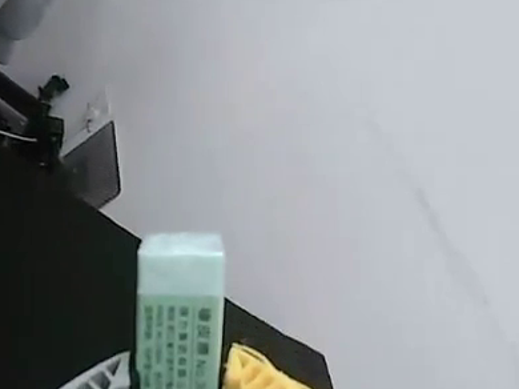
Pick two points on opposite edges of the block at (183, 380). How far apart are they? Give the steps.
Physical size ~ 1.6 cm
Edge pixels: (138, 379), (219, 382)
Apparent size = sqrt((219 - 138)**2 + (382 - 379)**2) = 81 px
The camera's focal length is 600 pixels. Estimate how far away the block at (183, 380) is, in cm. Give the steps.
Depth = focal length * physical size / apparent size = 600 * 1.6 / 81 = 11.9 cm
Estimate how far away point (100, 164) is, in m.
1.29
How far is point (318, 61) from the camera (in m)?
1.02
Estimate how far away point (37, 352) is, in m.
0.42
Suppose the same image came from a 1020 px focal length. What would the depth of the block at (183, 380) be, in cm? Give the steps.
Depth = focal length * physical size / apparent size = 1020 * 1.6 / 81 = 20.1 cm
